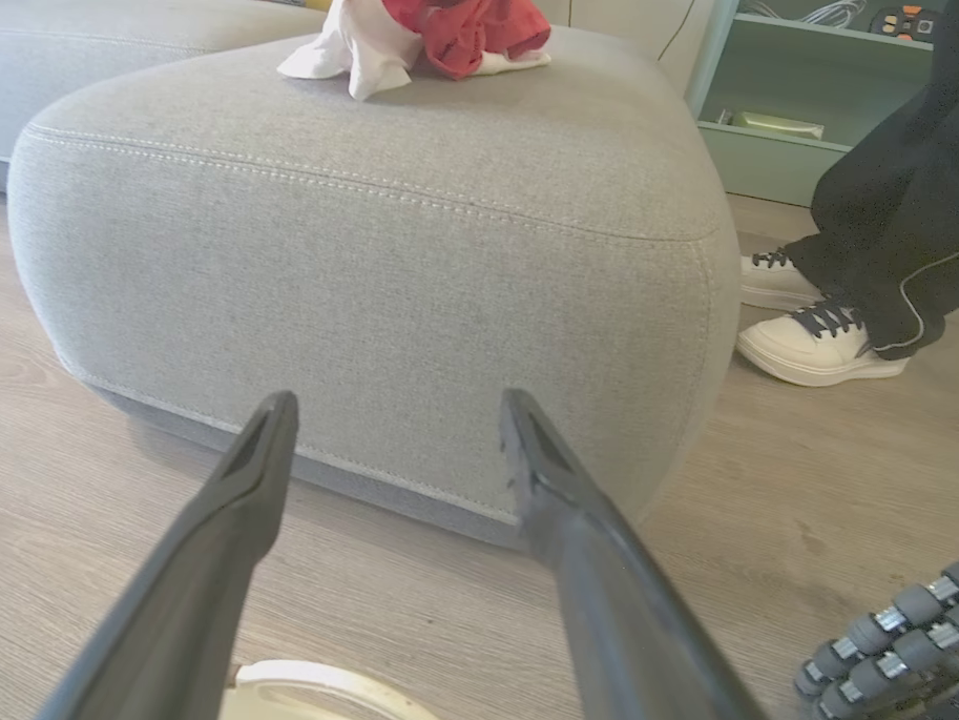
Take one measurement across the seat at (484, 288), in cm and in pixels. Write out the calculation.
Physical size ≈ 53.9 cm
Edges: (34, 309), (738, 277)
Size in the image = √((738 - 34)² + (309 - 277)²) = 705 px
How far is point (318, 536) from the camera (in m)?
0.491
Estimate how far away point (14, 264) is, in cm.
84.6
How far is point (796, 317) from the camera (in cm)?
76.3
